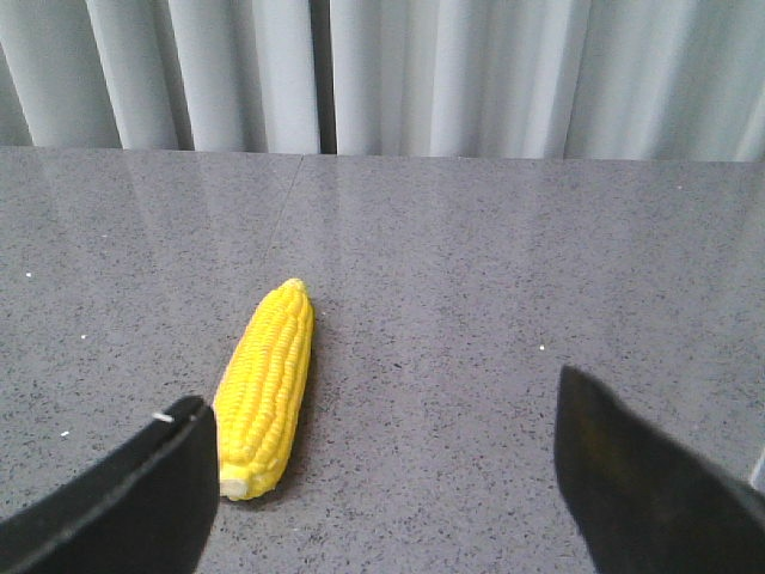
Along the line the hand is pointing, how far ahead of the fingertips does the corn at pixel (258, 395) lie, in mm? 182 mm.
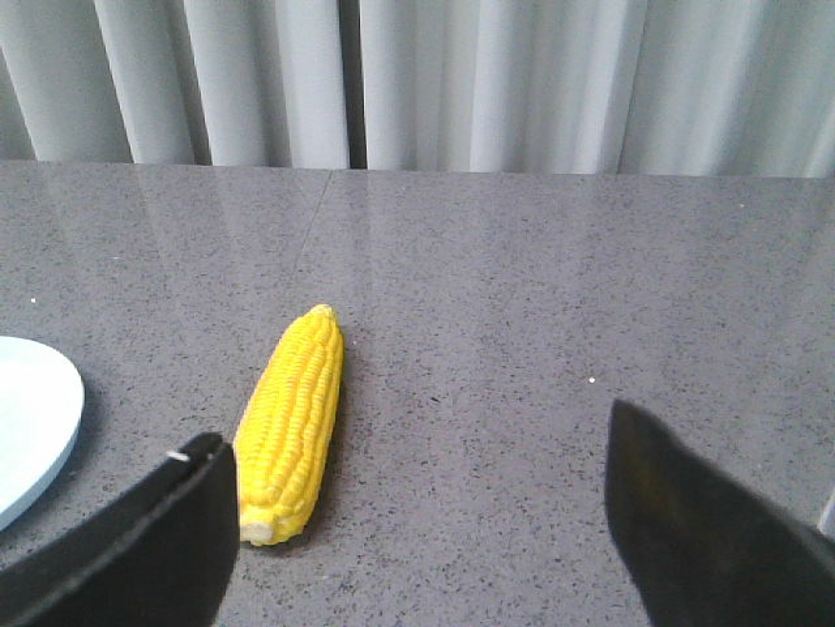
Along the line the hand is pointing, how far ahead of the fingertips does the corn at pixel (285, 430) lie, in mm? 186 mm.
